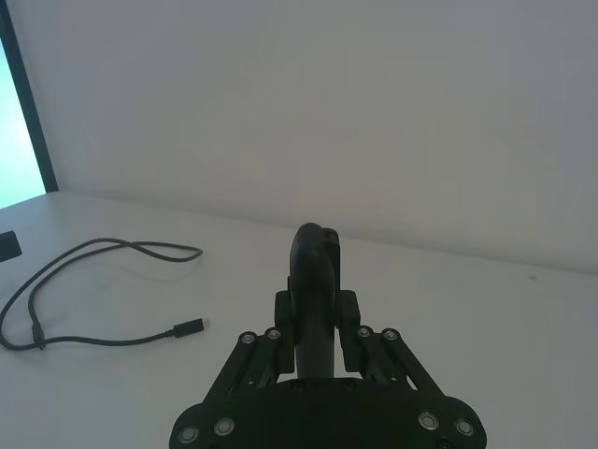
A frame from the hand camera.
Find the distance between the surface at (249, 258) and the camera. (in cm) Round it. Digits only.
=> 54
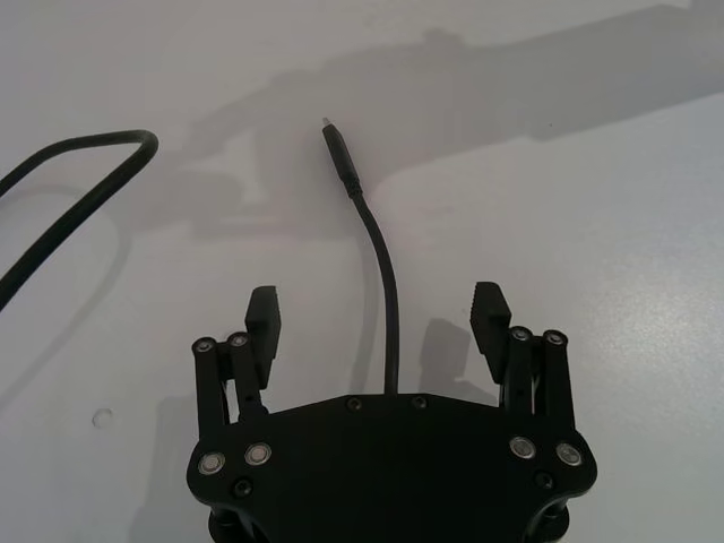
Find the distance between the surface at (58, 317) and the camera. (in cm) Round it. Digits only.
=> 23
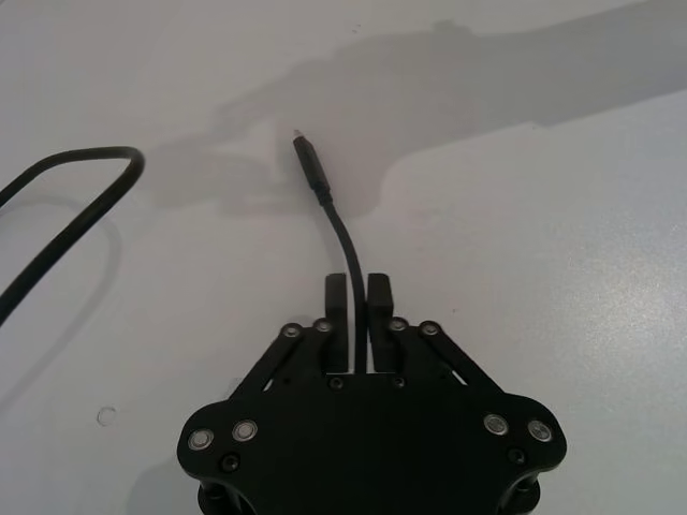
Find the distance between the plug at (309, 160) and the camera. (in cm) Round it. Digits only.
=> 21
